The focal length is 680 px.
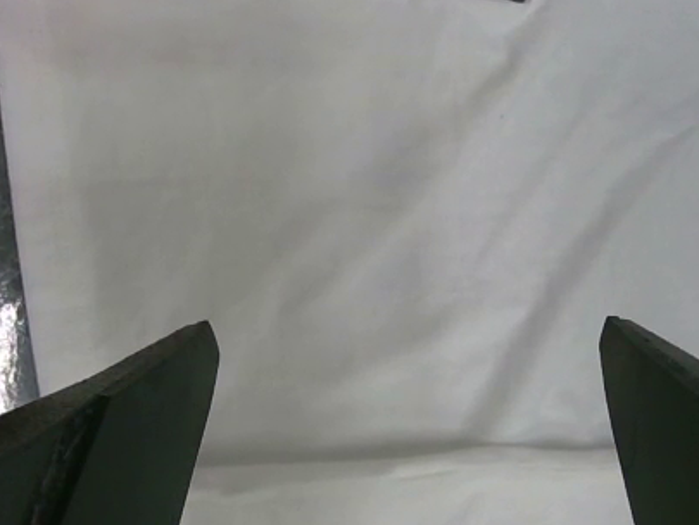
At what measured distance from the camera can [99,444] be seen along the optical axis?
0.098 metres

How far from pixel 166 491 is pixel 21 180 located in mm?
189

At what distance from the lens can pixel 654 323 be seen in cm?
37.4

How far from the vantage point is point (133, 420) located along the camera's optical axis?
110mm

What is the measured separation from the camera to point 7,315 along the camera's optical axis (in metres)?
0.269

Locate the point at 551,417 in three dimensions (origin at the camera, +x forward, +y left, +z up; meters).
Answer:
(0.346, -0.106, -0.081)

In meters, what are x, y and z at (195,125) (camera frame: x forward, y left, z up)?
(0.293, 0.065, 0.058)

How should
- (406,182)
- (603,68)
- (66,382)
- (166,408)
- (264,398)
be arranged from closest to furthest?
(166,408) → (66,382) → (264,398) → (406,182) → (603,68)

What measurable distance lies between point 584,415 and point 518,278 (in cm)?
8.3

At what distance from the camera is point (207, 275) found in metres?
0.294

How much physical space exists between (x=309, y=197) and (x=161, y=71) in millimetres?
81

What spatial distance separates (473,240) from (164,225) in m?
0.147

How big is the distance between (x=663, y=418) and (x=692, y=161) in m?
0.329

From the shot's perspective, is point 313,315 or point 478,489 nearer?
point 313,315

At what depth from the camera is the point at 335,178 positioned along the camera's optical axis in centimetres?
31.3

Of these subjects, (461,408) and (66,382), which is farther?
(461,408)

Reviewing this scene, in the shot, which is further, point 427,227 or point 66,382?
point 427,227

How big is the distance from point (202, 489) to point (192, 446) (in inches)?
6.46

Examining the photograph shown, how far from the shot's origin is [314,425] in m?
0.307

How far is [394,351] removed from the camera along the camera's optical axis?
321mm

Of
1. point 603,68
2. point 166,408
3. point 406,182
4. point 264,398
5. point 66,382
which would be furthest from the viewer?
point 603,68

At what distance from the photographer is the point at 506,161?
0.343 meters

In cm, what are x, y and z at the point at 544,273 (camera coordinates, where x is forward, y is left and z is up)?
(34.9, -10.3, -0.6)
